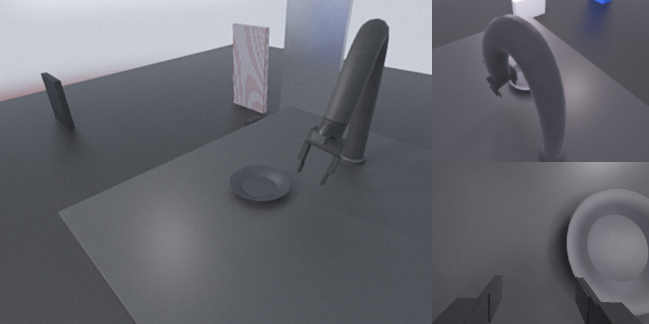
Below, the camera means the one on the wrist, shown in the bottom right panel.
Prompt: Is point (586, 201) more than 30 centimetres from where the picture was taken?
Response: No.

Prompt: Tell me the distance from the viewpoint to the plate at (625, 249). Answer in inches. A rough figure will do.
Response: It's 9 inches away.

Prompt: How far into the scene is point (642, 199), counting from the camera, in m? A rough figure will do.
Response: 0.23 metres or so.

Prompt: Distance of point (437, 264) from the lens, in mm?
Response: Roughly 192 millimetres from the viewpoint.

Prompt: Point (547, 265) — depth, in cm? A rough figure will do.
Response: 22 centimetres, roughly.

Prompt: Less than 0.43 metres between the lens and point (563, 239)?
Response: Yes.

